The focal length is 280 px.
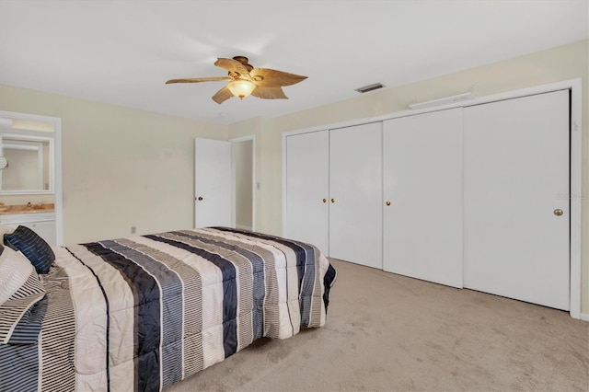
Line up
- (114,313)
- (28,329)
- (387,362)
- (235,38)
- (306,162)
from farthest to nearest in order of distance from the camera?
(306,162) > (235,38) > (387,362) > (114,313) > (28,329)

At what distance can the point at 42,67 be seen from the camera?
9.47ft

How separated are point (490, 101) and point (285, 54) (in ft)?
6.77

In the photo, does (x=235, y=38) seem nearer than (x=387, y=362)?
No

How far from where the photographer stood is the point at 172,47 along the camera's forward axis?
2.45 metres

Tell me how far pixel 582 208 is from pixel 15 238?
4091 millimetres

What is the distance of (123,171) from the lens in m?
4.30

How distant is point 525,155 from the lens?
263cm

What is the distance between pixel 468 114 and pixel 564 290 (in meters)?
1.82

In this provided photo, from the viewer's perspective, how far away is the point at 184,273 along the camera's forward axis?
5.20ft

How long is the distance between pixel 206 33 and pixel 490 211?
3.09 meters

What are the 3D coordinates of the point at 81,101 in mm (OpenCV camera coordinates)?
(-2938, -1301, 3893)

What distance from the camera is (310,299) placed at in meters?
2.10

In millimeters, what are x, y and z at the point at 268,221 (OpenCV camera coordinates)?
(-453, 437, 4875)

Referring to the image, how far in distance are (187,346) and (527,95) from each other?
11.2 ft

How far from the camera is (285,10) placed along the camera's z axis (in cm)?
198

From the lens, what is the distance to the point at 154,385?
1.40 m

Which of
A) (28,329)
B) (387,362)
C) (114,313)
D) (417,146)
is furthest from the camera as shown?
(417,146)

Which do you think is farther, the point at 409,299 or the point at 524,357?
the point at 409,299

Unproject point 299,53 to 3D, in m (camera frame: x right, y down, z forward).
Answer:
(0.05, -1.31, 2.60)

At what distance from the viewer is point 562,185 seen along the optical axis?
2.46 metres

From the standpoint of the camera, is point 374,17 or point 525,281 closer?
point 374,17

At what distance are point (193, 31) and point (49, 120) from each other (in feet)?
9.21
